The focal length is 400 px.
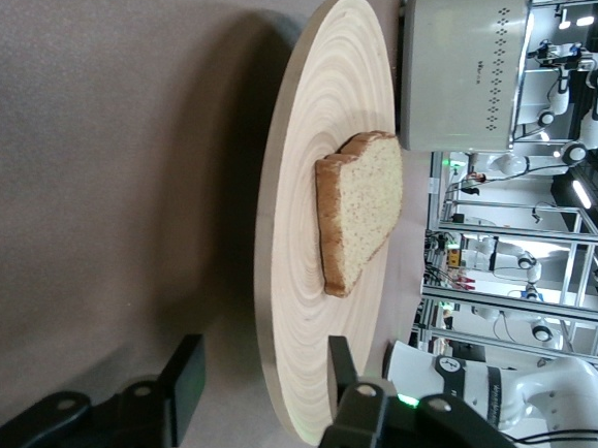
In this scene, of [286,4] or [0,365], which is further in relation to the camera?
[286,4]

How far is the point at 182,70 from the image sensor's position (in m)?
0.169

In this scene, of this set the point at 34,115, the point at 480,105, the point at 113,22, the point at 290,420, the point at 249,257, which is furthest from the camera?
the point at 480,105

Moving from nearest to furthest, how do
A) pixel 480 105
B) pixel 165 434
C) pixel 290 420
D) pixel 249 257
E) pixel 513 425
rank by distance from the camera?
1. pixel 165 434
2. pixel 290 420
3. pixel 249 257
4. pixel 480 105
5. pixel 513 425

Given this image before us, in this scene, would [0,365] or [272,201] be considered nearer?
[0,365]

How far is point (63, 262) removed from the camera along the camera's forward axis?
12.6 cm

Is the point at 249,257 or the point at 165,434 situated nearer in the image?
the point at 165,434

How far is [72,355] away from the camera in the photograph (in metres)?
0.132

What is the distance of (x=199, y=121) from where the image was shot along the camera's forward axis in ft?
0.604

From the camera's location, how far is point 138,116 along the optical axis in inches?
5.89

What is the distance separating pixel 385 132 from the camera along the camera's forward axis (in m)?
0.364

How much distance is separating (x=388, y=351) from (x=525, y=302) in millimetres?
767

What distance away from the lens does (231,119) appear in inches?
8.21

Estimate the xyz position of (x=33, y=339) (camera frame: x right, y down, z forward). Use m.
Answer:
(-0.081, 0.035, 0.119)

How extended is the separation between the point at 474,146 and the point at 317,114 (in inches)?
17.81

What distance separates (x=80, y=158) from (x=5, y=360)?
6.4 centimetres

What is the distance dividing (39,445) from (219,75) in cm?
16.3

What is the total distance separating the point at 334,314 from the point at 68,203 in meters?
0.247

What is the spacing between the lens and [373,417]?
10.3 centimetres

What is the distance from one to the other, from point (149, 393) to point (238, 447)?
0.163 meters

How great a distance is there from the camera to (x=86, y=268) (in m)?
0.134

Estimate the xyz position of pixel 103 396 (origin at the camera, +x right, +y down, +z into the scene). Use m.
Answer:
(-0.072, 0.064, 0.147)

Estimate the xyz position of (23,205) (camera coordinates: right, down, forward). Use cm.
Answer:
(-7.9, -0.5, 11.2)
